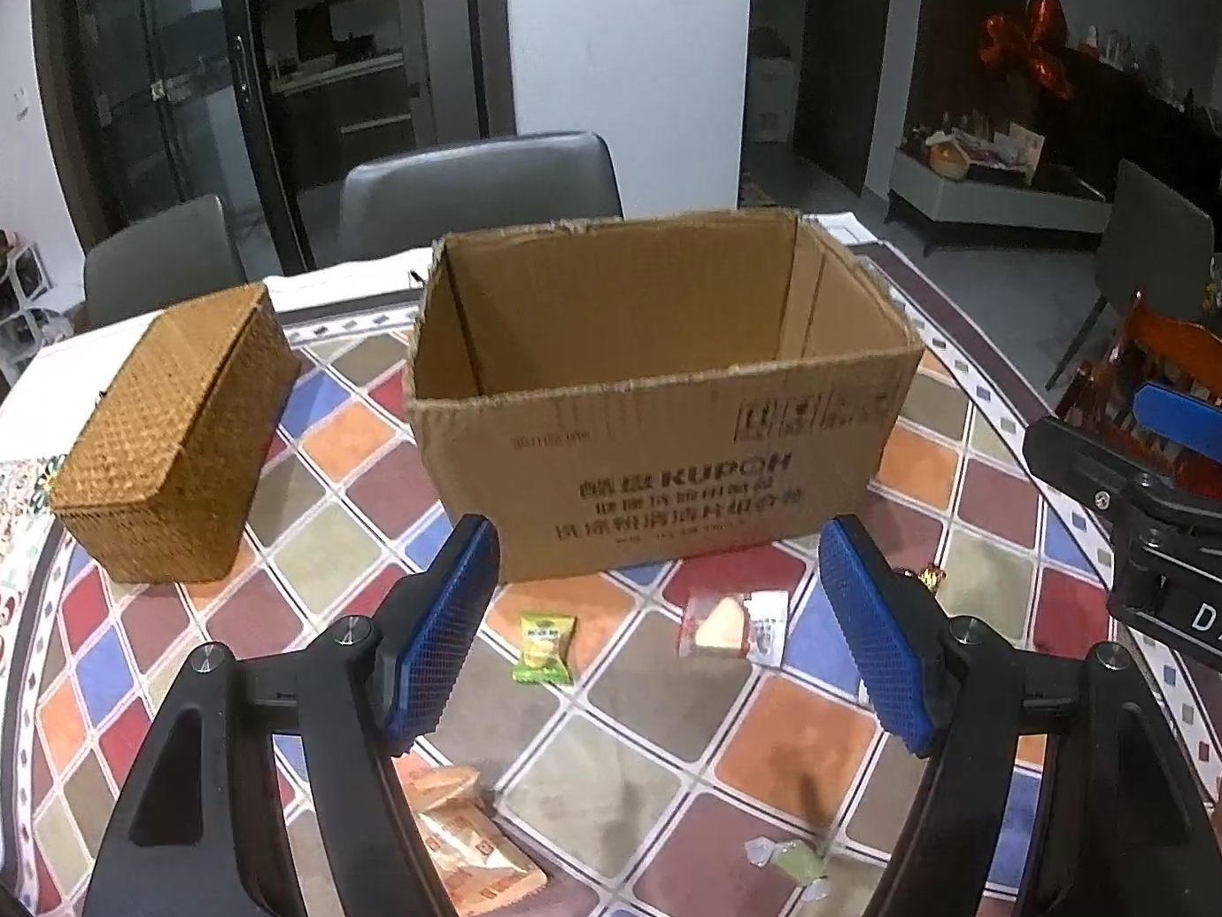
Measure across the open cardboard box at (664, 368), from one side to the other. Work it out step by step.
True size ~ 20.1 cm
Edges: (647, 218), (687, 557)
Size in pixels = sqrt((687 - 647)**2 + (557 - 218)**2) = 341 px
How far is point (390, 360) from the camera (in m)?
0.454
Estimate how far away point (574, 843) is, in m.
0.184
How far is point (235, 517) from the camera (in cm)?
29.8
